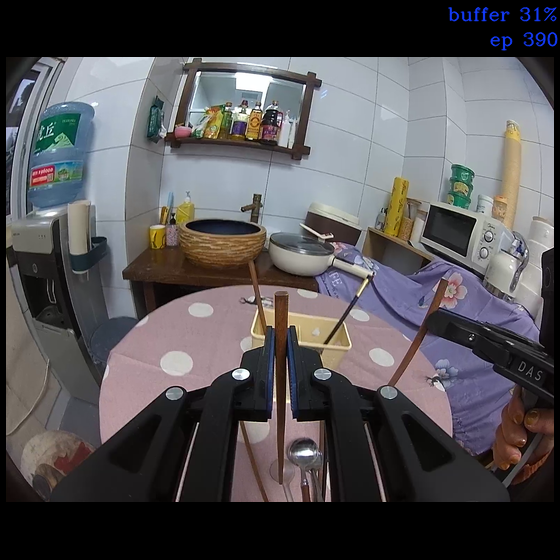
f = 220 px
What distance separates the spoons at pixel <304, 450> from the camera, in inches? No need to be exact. 10
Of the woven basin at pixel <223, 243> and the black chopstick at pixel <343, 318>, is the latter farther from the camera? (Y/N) N
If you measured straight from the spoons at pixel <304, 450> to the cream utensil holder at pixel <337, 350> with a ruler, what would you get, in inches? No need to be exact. 6
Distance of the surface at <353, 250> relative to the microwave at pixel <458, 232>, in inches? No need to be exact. 22
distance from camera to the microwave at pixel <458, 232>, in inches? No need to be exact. 29
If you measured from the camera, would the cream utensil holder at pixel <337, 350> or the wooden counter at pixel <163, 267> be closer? cream utensil holder
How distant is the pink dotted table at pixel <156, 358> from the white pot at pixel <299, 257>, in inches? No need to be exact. 24
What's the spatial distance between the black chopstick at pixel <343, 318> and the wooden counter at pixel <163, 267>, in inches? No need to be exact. 28
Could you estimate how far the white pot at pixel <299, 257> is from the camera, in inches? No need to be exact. 33
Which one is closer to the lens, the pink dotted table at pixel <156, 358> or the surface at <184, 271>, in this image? pink dotted table at pixel <156, 358>
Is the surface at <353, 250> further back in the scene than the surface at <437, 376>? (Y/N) Y
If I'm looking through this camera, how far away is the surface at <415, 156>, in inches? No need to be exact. 41
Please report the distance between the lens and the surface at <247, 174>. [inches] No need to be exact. 42
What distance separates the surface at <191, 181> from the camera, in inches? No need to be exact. 40
